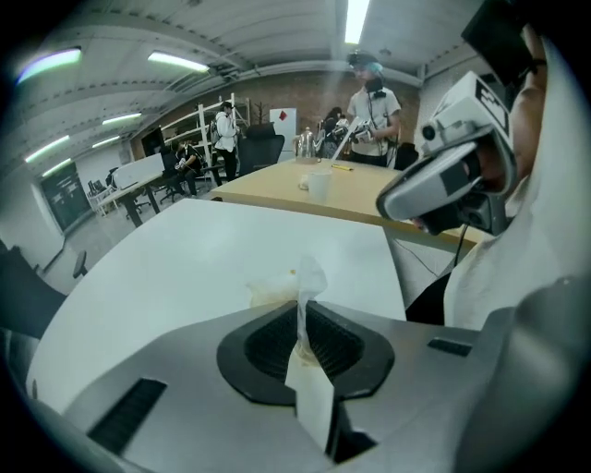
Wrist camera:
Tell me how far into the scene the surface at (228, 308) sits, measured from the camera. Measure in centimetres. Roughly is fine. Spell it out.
fourteen centimetres
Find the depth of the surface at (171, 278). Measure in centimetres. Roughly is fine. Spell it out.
sixteen centimetres
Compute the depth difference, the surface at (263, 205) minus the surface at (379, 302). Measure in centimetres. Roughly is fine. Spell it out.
twenty-seven centimetres
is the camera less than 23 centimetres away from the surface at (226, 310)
yes
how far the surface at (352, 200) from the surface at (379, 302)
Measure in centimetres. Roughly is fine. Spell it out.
thirty-two centimetres
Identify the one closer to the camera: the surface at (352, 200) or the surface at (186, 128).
the surface at (352, 200)
